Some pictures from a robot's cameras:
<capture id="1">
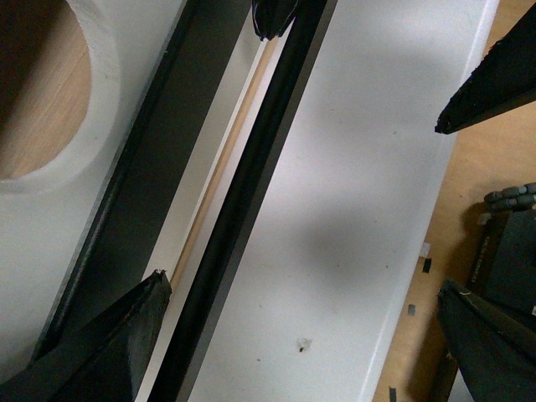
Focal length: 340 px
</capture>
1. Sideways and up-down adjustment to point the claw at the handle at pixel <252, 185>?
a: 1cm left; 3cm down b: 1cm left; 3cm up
b: 1cm left; 3cm up
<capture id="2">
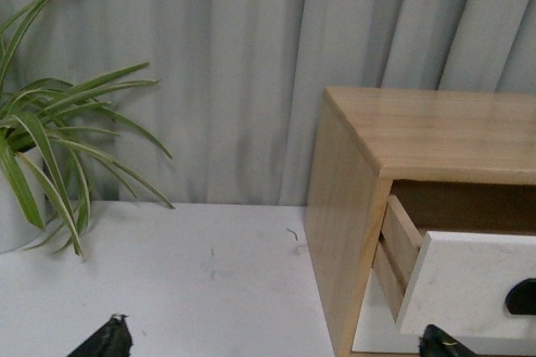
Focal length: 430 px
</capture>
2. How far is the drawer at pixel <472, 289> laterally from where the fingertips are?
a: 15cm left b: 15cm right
b: 15cm right
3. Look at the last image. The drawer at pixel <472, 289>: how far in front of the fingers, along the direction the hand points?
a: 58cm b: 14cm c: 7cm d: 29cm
b: 14cm
